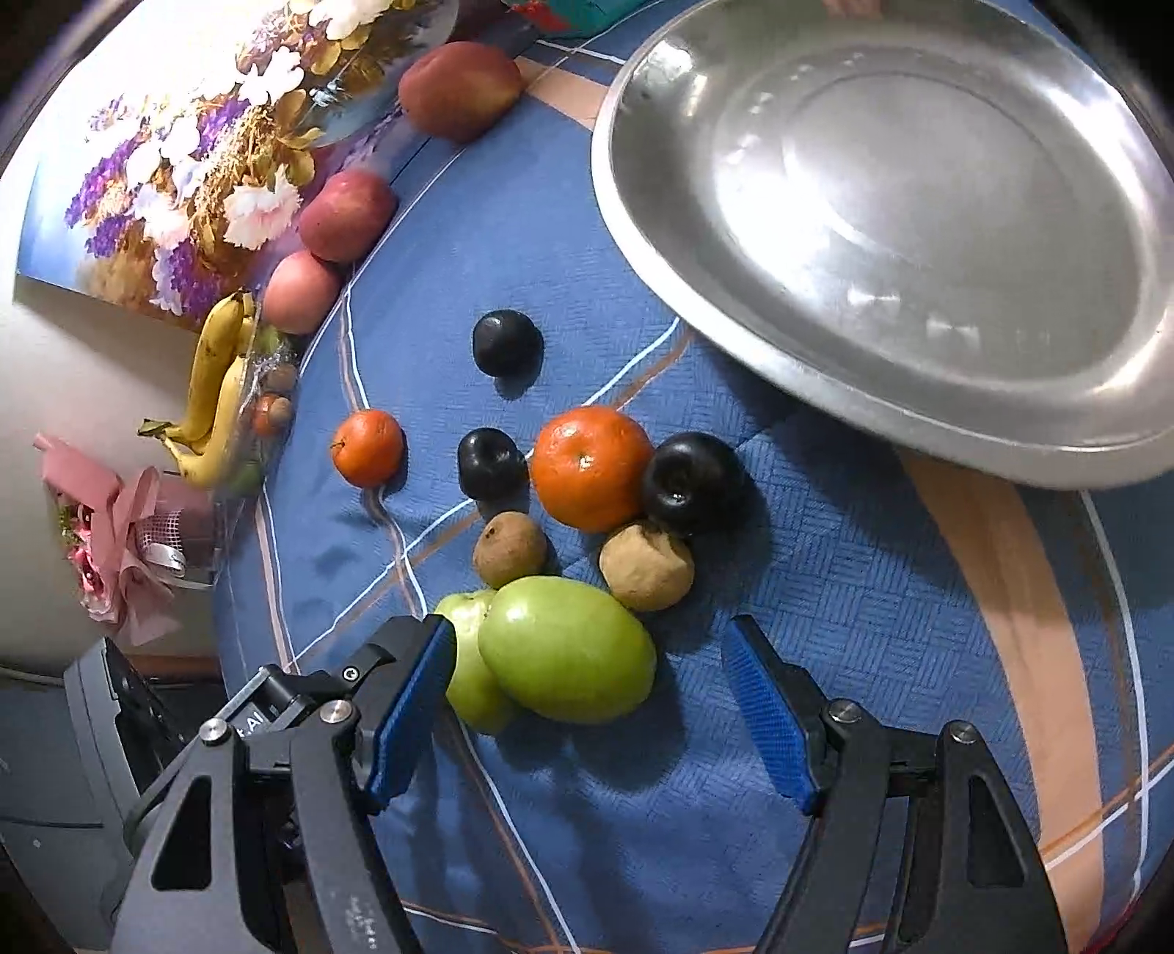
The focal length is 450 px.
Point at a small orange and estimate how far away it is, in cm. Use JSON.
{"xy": [593, 455], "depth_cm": 12.1}
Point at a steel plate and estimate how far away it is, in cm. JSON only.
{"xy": [907, 207], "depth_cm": 9.2}
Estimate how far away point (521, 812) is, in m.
0.157
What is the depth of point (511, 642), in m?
0.112
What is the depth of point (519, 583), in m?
0.121
